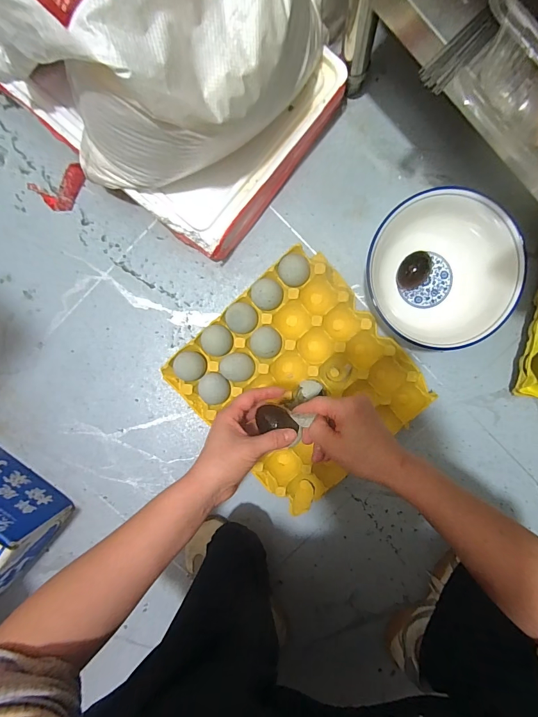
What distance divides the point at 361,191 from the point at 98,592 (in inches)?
22.44

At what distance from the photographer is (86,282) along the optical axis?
58.0cm

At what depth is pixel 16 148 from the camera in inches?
23.08

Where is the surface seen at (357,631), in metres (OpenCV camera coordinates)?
(0.147, 0.453, 0.552)

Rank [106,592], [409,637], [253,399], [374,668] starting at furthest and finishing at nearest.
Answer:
[374,668] → [409,637] → [253,399] → [106,592]

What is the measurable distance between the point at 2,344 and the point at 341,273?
51.5cm

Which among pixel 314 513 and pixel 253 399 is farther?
pixel 314 513

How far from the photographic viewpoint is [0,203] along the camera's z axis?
0.586 meters

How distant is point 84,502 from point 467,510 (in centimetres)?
54.9

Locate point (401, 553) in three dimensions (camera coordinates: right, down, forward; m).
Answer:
(0.218, 0.319, 0.551)

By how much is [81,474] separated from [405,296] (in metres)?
0.562

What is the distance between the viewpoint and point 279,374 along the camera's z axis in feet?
1.820

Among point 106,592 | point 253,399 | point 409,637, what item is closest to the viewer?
point 106,592

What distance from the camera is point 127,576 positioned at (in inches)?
11.76

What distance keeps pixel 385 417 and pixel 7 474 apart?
54.7 cm

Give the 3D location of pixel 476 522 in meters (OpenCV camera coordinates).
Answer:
(0.173, 0.137, 0.278)

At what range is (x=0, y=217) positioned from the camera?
1.929ft

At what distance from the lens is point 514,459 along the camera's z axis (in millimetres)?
529

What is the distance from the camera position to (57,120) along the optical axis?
52.6 cm

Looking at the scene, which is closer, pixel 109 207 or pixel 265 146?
pixel 265 146

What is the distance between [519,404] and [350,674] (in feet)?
1.706

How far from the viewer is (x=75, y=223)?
581mm

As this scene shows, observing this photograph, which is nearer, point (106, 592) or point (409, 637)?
point (106, 592)
